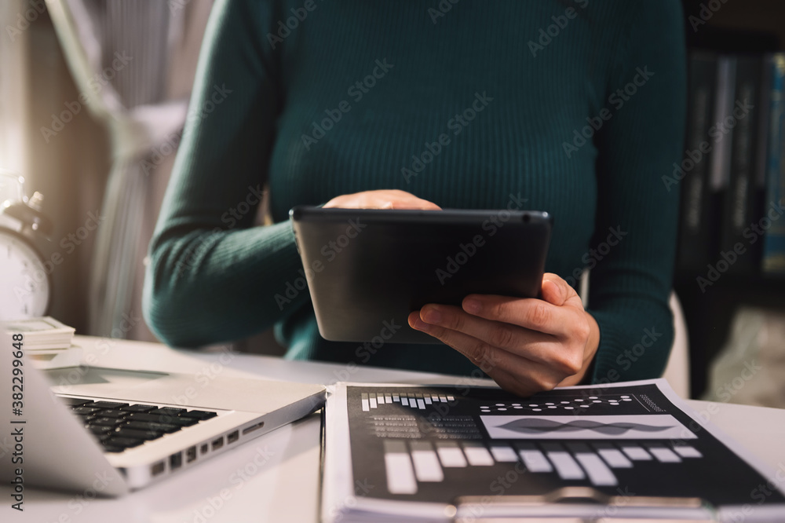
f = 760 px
Tell me the distance from the viewpoint to the black tablet. Report lengths in centimetres.
62.9
I'd like to know the distance between the black tablet at [411, 263] and the laptop keyboard at [131, 422]. Report lengths in centimetres.
25.0
dist point [396, 240] to point [498, 334] (centimetres)?
15.3
From the viewpoint of this shot, is point [498, 334] under 30 cm away? Reply YES or NO.
NO
In terms of distance from the camera, does point [396, 240] exceed point [521, 334]? Reply YES or NO.
NO
Need depth of the laptop keyboard from the camera. Report lengths in centimetres.
57.6
